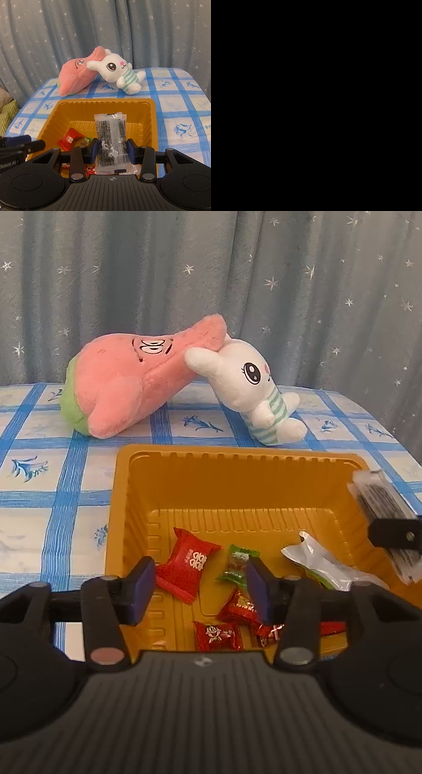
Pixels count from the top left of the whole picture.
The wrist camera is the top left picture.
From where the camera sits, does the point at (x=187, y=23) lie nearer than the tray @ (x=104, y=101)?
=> No
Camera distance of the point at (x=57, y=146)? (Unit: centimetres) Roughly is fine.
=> 30 cm
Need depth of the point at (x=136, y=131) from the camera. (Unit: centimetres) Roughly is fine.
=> 29 cm
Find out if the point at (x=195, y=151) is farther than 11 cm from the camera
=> Yes
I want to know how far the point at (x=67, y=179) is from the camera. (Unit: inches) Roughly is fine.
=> 2 in
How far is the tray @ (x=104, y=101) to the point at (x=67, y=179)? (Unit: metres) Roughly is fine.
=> 0.25 m
